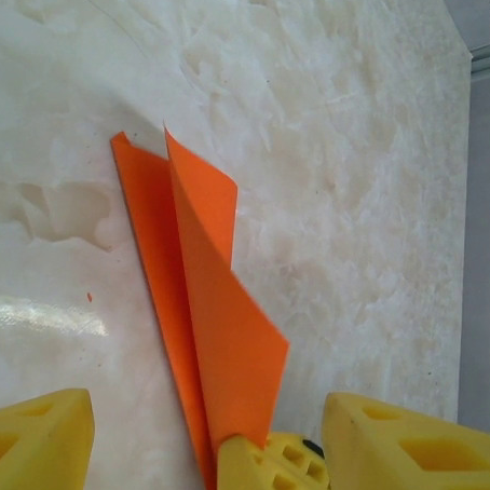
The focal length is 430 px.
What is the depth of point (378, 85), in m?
0.395
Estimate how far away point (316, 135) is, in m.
0.313
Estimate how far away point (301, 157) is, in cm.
29.8
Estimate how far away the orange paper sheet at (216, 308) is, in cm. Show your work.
Actual size ≈ 14.9 cm
Edge pixels: (167, 133), (253, 440)
Size in pixels = √((253 - 167)² + (440 - 133)²) = 319 px
Depth = focal length × actual size / size in pixels = 430 × 14.9 / 319 = 20.1 cm
